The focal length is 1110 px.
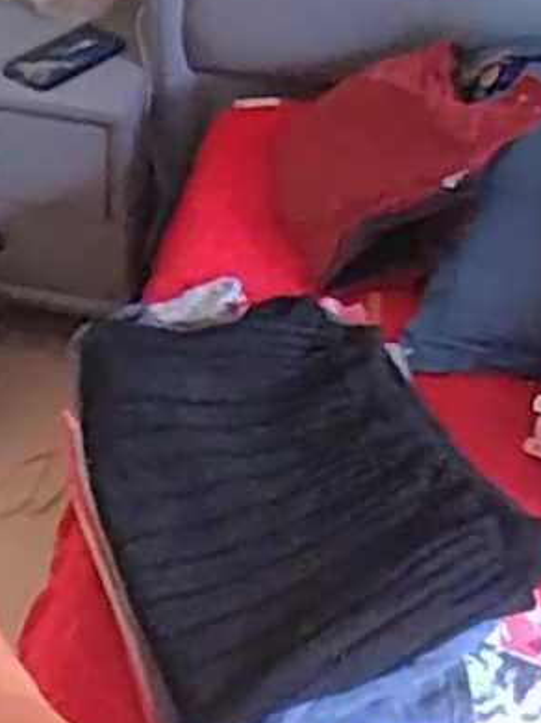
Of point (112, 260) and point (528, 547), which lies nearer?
point (528, 547)

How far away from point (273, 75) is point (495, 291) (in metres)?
0.468

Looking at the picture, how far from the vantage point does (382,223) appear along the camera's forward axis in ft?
4.005

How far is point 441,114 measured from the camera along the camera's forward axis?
114.7cm

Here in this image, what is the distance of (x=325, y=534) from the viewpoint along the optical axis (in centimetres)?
90.2

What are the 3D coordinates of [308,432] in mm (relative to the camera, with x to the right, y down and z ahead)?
(33, 62, 983)

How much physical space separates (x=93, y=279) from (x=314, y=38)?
44.1cm

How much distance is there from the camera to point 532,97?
1119mm

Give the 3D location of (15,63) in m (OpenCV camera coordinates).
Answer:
(-0.332, -0.388, 1.424)

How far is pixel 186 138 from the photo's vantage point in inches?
57.73

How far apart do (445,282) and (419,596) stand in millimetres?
420

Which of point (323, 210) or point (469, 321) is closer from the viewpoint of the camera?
point (469, 321)

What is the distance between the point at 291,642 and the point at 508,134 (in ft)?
1.987

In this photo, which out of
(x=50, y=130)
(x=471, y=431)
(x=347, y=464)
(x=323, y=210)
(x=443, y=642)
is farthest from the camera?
(x=50, y=130)

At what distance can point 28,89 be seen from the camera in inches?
56.63

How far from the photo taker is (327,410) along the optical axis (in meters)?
0.995

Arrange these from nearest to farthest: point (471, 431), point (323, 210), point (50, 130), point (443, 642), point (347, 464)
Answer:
point (443, 642), point (347, 464), point (471, 431), point (323, 210), point (50, 130)

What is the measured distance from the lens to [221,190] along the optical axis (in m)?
1.368

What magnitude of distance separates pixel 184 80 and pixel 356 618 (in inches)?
32.86

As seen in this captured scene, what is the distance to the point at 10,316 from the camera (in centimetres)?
153.2

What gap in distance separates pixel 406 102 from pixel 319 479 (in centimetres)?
44.8

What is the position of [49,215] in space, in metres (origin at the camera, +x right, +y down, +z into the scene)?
(-0.303, -0.199, 1.504)

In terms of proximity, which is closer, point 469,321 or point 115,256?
point 469,321
